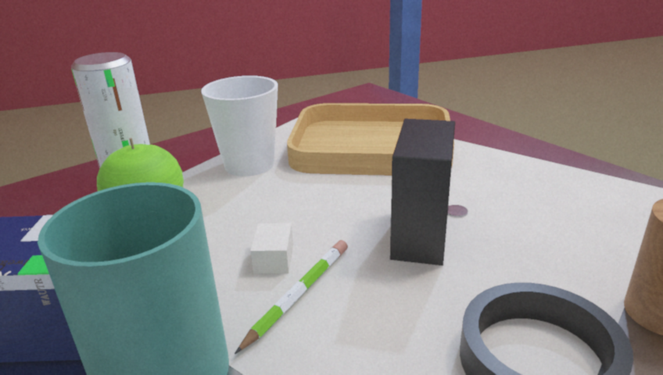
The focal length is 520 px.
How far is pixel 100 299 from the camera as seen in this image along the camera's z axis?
24.6 cm

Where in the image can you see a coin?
(457,211)

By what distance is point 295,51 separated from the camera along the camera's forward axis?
9.452ft

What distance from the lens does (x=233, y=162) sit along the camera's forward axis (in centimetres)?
55.0

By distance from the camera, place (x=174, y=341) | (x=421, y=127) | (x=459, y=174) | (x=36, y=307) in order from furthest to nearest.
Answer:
(x=459, y=174)
(x=421, y=127)
(x=36, y=307)
(x=174, y=341)

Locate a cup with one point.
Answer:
(244, 122)

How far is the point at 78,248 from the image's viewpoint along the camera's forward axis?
29.5 cm

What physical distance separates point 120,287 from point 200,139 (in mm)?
428

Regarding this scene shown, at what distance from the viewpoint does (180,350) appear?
276 millimetres

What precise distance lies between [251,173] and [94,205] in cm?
26.5

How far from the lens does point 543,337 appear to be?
0.340m

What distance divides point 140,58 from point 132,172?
8.131ft

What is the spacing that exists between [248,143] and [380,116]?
0.206 meters

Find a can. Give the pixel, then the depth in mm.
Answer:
(109, 101), 487 mm

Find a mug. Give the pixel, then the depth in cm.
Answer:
(140,292), 24.9 cm

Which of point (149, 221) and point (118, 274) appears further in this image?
point (149, 221)

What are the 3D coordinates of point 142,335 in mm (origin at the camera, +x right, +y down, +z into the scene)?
(-95, 74, 260)

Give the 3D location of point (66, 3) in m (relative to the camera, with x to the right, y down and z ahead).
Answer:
(-1.268, -0.882, 2.489)

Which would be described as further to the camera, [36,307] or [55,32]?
[55,32]

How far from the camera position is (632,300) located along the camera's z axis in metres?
0.349

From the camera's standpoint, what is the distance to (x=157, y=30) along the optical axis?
264.8 centimetres
